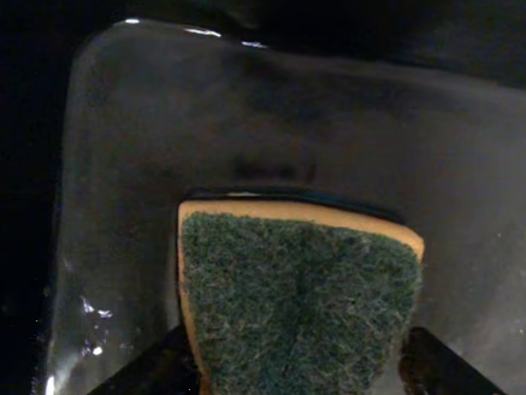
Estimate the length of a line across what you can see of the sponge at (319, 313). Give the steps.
Physical span ≈ 4.7 cm
Opposite edges: (183, 313), (411, 313)
Span in pixels = 411 − 183 = 228 px
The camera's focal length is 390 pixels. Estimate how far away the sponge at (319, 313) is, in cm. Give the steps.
Distance = focal length × physical span / span in pixels = 390 × 4.7 / 228 = 8.0 cm
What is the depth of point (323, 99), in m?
0.107
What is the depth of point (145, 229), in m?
0.101
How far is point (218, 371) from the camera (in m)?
0.078
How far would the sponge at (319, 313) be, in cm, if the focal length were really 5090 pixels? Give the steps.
Distance = focal length × physical span / span in pixels = 5090 × 4.7 / 228 = 104.9 cm
